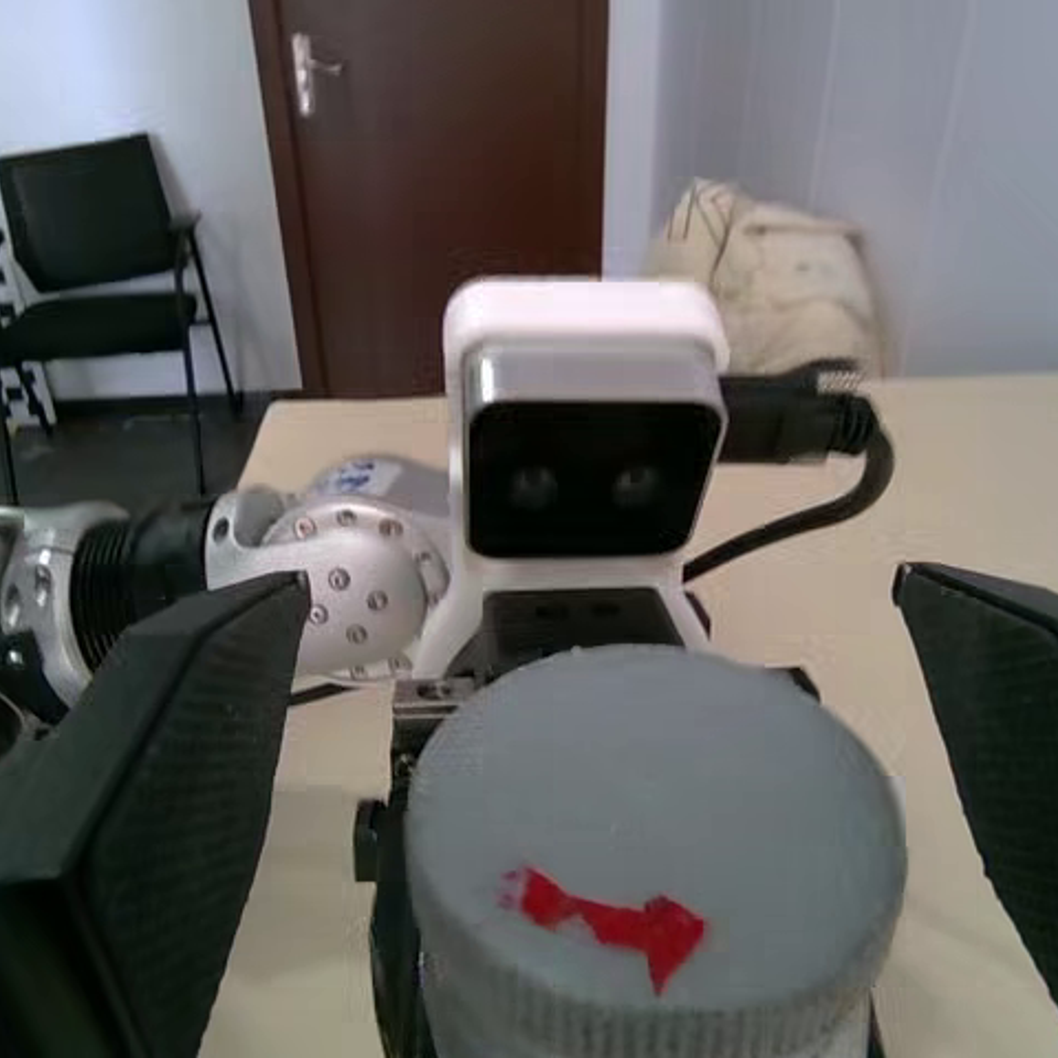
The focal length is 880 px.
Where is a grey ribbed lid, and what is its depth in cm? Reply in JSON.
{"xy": [633, 772], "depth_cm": 8.2}
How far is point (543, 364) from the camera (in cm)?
13.3
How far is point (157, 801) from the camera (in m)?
0.064
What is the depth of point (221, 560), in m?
0.232
